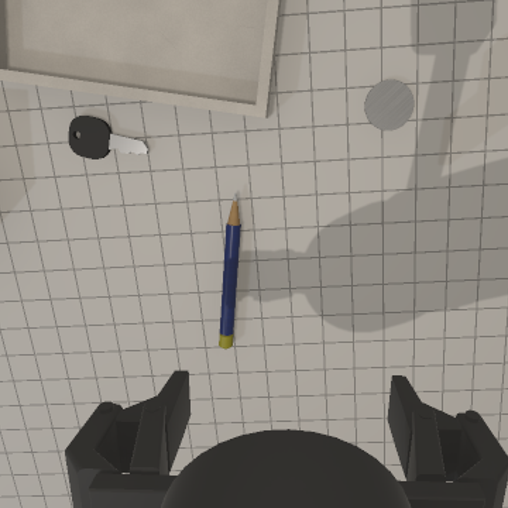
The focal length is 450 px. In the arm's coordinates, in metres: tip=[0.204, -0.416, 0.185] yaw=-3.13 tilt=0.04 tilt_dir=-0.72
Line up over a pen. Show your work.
Pen: pixel (230, 277)
Going straight down, the gripper lands at: (296, 305)
Error right in the image ~ -0.036 m
Error up in the image ~ 0.018 m
Image right, in the arm's axes = (cos(yaw), sin(yaw)) = (cos(-3.13), sin(-3.13)) = (-1.000, -0.012)
Image up, in the arm's axes = (-sin(yaw), cos(yaw)) = (0.012, -1.000)
Move = error right * image right + error up * image up = -0.036 * (-1.000, -0.012) + 0.018 * (0.012, -1.000) = (0.036, -0.018) m
New position = tip + move = (0.204, -0.416) + (0.036, -0.018) = (0.240, -0.434) m
Distance to move = sqrt(0.036**2 + (-0.018)**2) = 0.040 m
Lined up to begin with (within 0.02 m)? 0.040 >= 0.02, so no
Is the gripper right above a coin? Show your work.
Coin: pixel (388, 105)
Going straight down, the gripper lands at: (296, 305)
Error right in the image ~ 0.043 m
Error up in the image ~ 0.110 m
Image right, in the arm's axes = (cos(yaw), sin(yaw)) = (cos(-3.13), sin(-3.13)) = (-1.000, -0.012)
Image up, in the arm's axes = (-sin(yaw), cos(yaw)) = (0.012, -1.000)
Move = error right * image right + error up * image up = 0.043 * (-1.000, -0.012) + 0.110 * (0.012, -1.000) = (-0.042, -0.111) m
New position = tip + move = (0.204, -0.416) + (-0.042, -0.111) = (0.162, -0.527) m
Distance to move = sqrt((-0.042)**2 + (-0.111)**2) = 0.119 m
Lined up (within 0.02 m)? 0.119 >= 0.02, so no
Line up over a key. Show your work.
Key: pixel (100, 138)
Going straight down, the gripper lands at: (296, 305)
Error right in the image ~ -0.102 m
Error up in the image ~ 0.090 m
Image right, in the arm's axes = (cos(yaw), sin(yaw)) = (cos(-3.13), sin(-3.13)) = (-1.000, -0.012)
Image up, in the arm's axes = (-sin(yaw), cos(yaw)) = (0.012, -1.000)
Move = error right * image right + error up * image up = -0.102 * (-1.000, -0.012) + 0.090 * (0.012, -1.000) = (0.103, -0.089) m
New position = tip + move = (0.204, -0.416) + (0.103, -0.089) = (0.307, -0.505) m
Distance to move = sqrt(0.103**2 + (-0.089)**2) = 0.136 m
Lined up to begin with (within 0.02 m)? 0.136 >= 0.02, so no
